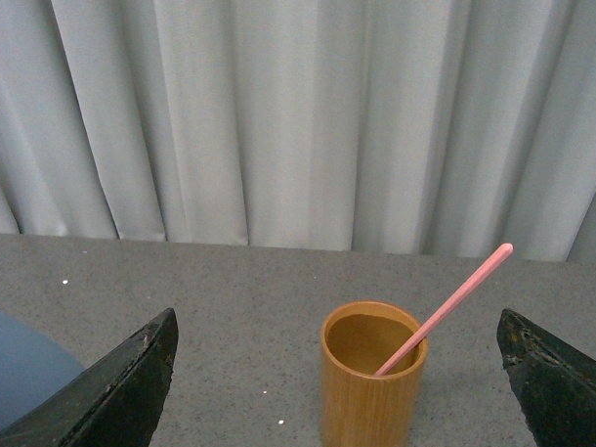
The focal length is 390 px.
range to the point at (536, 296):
54cm
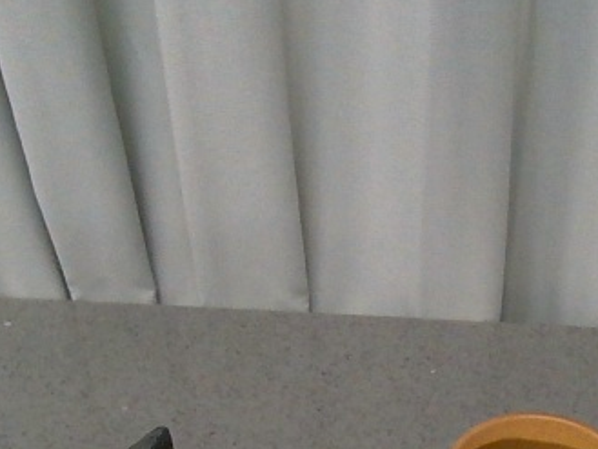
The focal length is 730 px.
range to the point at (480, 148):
56cm
